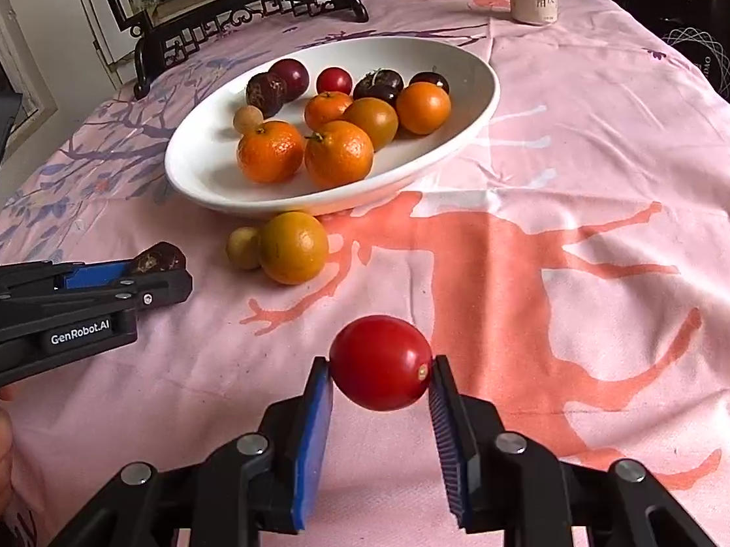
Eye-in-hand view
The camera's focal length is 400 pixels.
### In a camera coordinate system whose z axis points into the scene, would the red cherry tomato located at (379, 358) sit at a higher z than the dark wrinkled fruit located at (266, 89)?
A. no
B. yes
A

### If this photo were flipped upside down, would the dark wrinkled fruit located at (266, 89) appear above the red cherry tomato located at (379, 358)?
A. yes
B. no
B

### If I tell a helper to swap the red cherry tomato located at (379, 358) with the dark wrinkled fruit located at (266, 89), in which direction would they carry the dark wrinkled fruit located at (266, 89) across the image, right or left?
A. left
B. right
B

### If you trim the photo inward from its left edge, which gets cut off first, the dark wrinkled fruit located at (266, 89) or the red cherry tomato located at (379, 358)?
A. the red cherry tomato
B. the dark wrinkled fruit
B

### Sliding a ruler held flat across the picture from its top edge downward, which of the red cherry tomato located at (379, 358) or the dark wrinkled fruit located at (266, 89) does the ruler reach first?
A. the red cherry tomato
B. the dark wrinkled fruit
B

